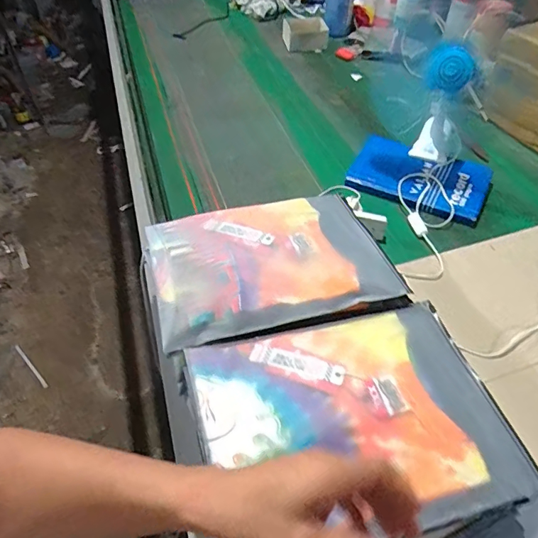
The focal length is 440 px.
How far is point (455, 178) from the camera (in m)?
0.978
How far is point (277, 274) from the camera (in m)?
0.646
